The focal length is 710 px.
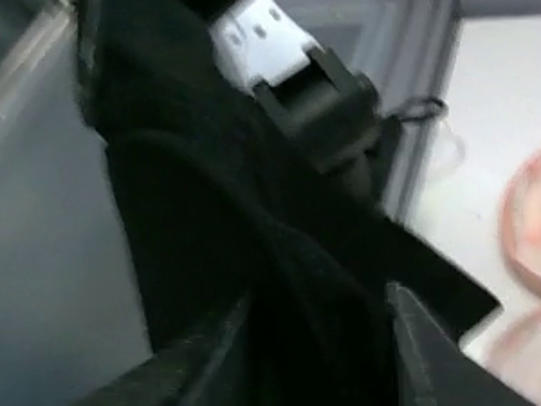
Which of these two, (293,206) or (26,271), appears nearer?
(293,206)

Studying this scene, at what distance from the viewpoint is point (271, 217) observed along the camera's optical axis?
146mm

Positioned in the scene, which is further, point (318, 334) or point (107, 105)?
point (107, 105)

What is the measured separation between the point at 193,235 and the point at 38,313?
0.550 m

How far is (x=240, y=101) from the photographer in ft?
0.526

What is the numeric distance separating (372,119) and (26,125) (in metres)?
0.509

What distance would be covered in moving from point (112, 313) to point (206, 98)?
499mm

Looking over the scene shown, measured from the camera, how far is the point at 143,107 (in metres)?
0.157

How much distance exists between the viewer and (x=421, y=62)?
698 millimetres

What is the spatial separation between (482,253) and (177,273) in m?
0.420

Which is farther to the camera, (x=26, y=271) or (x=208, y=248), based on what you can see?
(x=26, y=271)

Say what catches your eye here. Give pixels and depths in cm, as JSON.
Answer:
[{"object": "bra", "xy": [226, 161], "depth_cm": 14.7}]

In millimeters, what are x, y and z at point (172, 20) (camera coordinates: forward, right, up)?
(169, -23, 42)

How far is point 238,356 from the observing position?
11.0 cm

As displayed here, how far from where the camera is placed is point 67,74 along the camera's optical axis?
0.907 metres

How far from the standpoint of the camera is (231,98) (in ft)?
0.522

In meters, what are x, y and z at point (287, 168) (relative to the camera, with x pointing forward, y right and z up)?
(0.165, 0.004, 0.008)

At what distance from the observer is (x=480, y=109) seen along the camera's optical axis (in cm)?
63.4
